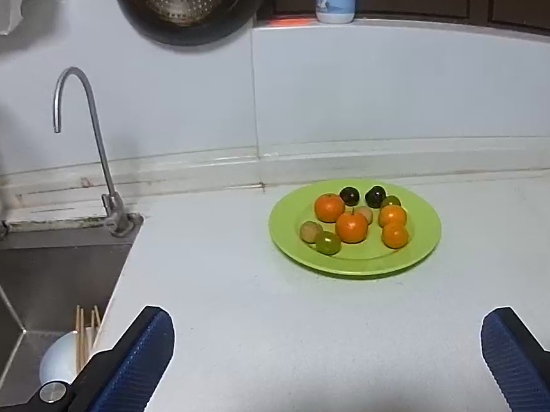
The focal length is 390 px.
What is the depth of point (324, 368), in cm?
32.6
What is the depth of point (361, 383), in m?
0.311
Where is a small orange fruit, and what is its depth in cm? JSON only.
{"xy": [330, 207], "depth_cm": 51.1}
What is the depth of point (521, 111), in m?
0.642
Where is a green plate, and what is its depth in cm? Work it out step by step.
Location: (365, 259)
Opposite edges: (268, 227), (440, 227)
Span in pixels = 440 - 268 = 172 px
Physical span: about 21.9 cm
Distance from the camera = focal length * physical span / span in pixels = 390 * 21.9 / 172 = 49.7 cm
